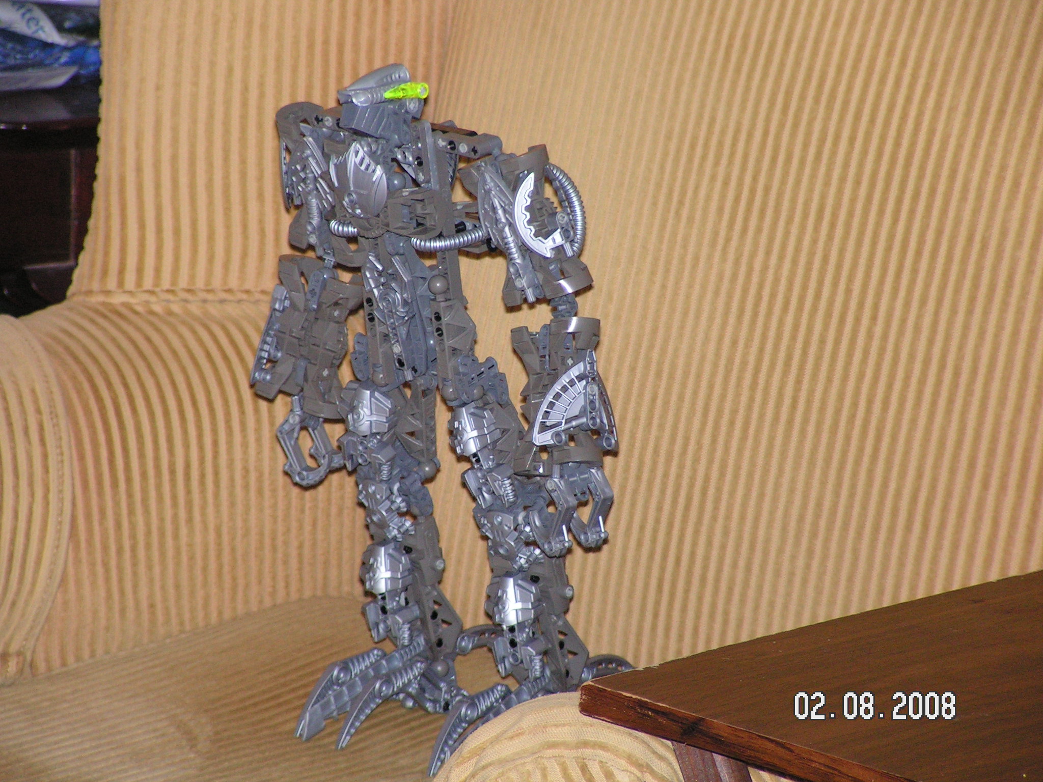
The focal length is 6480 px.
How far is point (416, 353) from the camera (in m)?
3.156
